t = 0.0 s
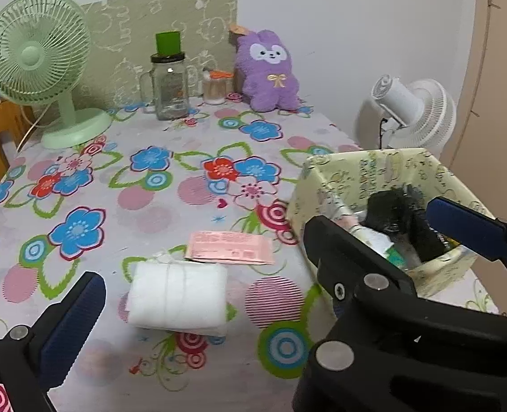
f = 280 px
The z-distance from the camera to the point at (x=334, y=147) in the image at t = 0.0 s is 50cm.
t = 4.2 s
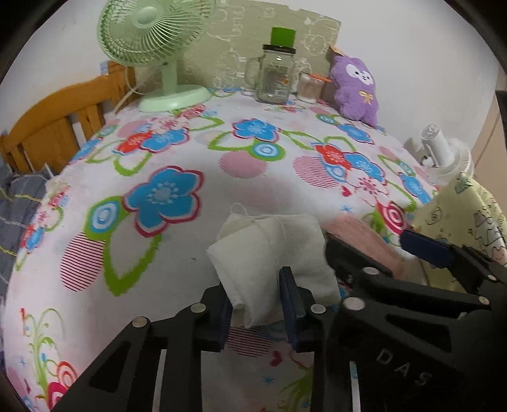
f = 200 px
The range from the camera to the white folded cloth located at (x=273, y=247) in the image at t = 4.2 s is 11cm.
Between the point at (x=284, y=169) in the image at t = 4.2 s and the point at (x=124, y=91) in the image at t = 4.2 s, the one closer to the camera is the point at (x=284, y=169) in the image at t = 4.2 s.
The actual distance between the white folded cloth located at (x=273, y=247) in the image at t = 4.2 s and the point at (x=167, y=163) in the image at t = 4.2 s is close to 17cm.
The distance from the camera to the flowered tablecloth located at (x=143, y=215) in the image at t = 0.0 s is 33cm.
